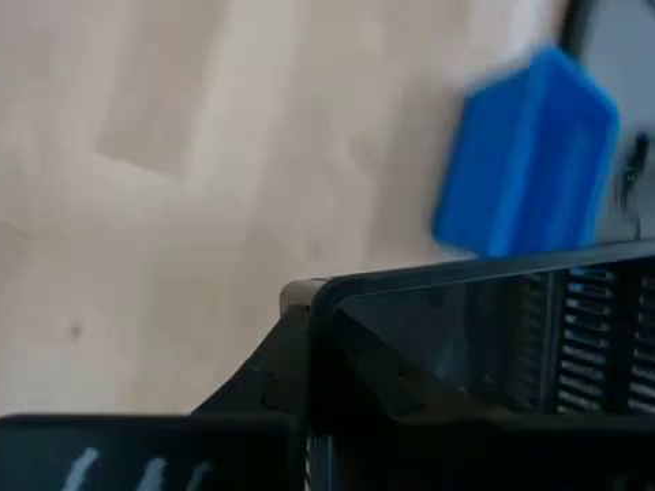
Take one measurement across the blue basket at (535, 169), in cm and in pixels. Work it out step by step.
Real size ≈ 12.5 cm
Opposite edges: (457, 136), (607, 174)
Size in the image = √((607 - 457)² + (174 - 136)²) = 155 px
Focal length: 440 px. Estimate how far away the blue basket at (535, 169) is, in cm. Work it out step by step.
Distance from the camera = focal length · real size / size in the image = 440 · 12.5 / 155 = 35.5 cm
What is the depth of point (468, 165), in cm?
32.7
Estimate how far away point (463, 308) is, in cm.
16.8
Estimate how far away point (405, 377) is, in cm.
6.8
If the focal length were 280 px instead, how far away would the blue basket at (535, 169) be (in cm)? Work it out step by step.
Distance from the camera = focal length · real size / size in the image = 280 · 12.5 / 155 = 22.6 cm
